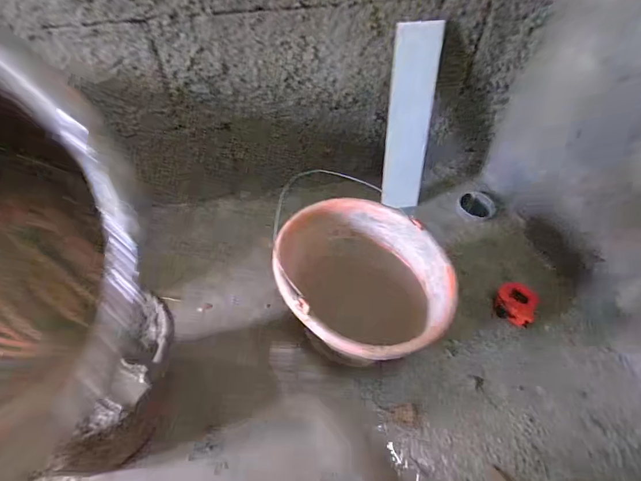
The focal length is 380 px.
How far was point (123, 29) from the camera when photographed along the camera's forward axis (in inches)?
23.04

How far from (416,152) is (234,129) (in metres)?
0.40

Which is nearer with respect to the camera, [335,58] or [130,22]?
[130,22]

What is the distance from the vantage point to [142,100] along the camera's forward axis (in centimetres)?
67.6

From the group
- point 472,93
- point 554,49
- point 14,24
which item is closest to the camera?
point 14,24

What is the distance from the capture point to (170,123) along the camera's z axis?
0.72 m

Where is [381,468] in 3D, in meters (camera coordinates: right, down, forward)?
(0.096, 0.359, 0.594)

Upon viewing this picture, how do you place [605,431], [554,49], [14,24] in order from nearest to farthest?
[14,24] < [605,431] < [554,49]

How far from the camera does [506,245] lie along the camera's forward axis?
2.841 feet

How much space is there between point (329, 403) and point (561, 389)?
0.41 metres

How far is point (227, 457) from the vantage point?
584mm

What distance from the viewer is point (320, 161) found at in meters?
0.87

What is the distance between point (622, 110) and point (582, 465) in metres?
0.59

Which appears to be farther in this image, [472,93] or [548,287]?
[472,93]

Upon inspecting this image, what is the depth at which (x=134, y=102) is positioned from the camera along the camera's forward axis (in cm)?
67.5

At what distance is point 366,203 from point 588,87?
1.500 feet

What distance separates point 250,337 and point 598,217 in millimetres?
685

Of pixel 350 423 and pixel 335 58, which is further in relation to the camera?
pixel 335 58

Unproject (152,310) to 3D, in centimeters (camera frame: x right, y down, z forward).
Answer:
(-23.7, 9.9, 53.3)

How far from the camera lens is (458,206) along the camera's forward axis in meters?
0.91

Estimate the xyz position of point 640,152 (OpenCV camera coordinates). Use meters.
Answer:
(0.530, -0.146, 0.625)

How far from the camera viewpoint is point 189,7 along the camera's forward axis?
582mm

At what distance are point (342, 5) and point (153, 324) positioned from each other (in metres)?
0.59
